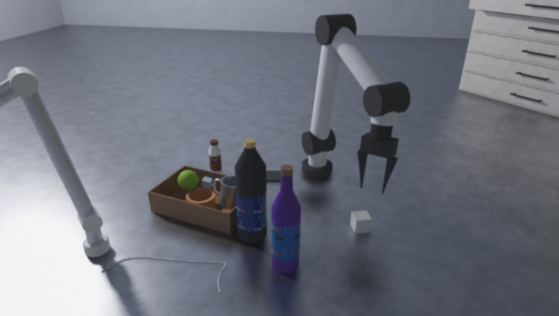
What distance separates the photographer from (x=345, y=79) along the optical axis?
8.867ft

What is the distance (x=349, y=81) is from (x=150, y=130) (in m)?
1.34

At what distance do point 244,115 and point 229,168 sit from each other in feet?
1.87

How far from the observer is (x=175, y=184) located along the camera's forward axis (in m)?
1.43

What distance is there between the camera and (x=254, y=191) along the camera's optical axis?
3.679 feet

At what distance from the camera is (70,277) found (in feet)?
3.51

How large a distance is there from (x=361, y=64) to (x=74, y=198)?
0.87 metres

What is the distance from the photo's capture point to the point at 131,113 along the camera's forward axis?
212.9 cm

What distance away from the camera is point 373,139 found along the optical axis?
1.20 metres

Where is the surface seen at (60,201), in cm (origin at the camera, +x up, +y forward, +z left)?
(-14.7, 139.0, 74.7)

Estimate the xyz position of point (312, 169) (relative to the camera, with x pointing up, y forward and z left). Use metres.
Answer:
(-0.043, 1.531, -0.122)

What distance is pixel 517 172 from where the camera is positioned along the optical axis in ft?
5.22

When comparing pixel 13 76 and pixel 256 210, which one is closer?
pixel 13 76

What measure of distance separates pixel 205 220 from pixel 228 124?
32.68 inches

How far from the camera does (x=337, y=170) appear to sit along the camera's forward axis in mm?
1594

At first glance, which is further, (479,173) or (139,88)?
(139,88)

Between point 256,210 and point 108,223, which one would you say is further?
point 108,223
